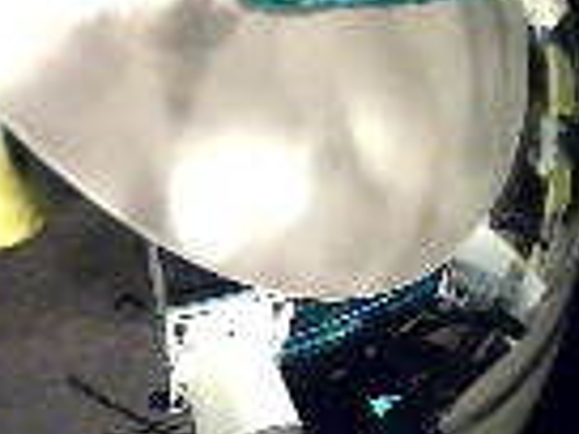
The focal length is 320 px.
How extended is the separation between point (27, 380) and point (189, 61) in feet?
5.362

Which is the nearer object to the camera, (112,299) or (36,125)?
(36,125)

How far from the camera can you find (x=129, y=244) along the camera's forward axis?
3.337ft

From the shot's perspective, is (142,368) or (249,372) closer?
(249,372)

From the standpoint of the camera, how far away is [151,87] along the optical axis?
162mm

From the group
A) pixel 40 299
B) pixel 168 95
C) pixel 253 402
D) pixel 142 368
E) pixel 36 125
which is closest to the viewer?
pixel 36 125

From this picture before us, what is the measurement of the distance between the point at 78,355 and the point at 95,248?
567 mm

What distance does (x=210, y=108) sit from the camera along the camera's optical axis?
186mm

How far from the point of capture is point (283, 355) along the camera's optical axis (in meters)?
0.445

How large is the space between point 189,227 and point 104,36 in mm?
131

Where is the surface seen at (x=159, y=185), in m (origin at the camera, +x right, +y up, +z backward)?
(-0.074, 0.018, -0.189)

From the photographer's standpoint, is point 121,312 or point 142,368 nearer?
point 121,312

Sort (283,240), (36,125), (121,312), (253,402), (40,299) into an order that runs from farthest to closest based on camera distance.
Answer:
(121,312), (40,299), (253,402), (283,240), (36,125)

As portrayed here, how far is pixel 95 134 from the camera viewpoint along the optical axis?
0.508ft

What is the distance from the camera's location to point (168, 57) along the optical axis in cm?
16.1

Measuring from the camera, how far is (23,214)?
0.421m

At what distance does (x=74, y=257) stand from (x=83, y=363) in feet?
1.923

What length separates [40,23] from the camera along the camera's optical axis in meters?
0.113

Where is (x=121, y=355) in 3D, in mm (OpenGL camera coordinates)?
(-611, -616, -1253)

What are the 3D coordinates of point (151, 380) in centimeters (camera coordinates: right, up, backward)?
(-51.5, -77.3, -140.2)

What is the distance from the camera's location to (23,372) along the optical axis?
1.074 m

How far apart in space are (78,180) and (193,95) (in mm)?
85

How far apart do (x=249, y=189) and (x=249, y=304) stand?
0.163 metres
